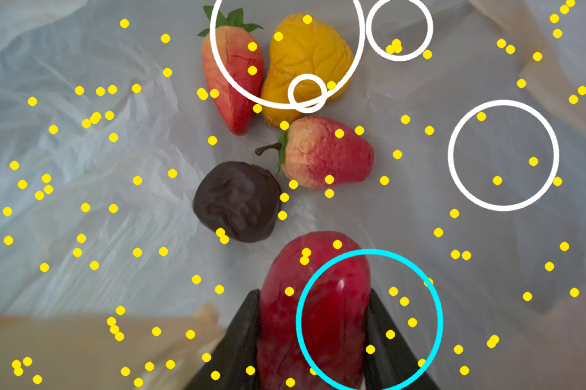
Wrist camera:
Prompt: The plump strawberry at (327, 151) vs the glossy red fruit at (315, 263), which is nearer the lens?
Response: the glossy red fruit

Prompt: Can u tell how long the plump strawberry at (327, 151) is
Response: 7.1 cm

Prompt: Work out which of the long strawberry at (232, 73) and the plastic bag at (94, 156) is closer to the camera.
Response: the long strawberry

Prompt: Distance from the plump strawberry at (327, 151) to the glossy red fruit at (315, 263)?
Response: 9.6 cm

